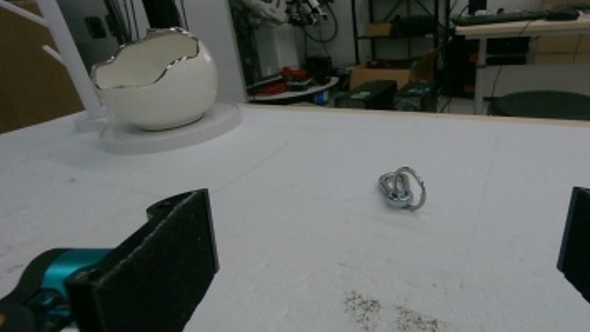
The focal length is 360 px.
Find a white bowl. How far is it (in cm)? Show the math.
Pixel: (155, 84)
Edge pixels: (111, 111), (209, 54)
Span in the image = √((209 - 111)² + (111 - 54)²) = 113 px
Actual span ≈ 12.4 cm
Depth = focal length × actual span / span in the image = 360 × 12.4 / 113 = 39.5 cm
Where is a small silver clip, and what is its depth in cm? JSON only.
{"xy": [394, 182], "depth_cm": 27.5}
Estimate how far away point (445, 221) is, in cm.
23.0
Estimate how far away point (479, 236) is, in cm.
21.4
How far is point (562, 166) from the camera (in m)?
0.28
